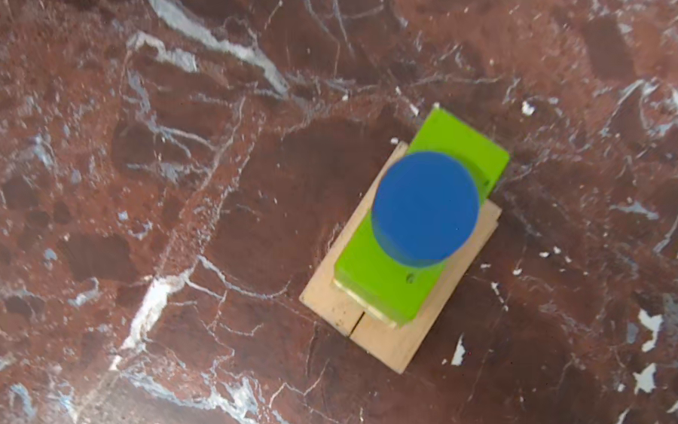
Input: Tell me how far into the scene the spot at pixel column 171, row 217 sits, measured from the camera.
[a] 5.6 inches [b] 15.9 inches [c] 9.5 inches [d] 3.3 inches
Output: c
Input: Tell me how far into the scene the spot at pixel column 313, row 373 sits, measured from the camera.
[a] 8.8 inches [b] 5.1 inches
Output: a
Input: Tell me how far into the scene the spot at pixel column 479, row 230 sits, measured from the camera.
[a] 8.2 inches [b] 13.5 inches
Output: a
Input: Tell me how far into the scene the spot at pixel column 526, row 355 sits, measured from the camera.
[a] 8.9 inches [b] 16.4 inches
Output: a
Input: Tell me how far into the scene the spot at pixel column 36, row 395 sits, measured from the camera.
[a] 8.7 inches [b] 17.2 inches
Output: a
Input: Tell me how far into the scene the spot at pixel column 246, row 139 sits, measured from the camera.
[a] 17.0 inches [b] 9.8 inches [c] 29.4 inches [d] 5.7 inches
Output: b
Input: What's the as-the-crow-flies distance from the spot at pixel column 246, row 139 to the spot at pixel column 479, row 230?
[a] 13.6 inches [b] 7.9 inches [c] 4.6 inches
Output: c
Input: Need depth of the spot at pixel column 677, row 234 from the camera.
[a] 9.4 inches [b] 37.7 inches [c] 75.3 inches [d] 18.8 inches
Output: a
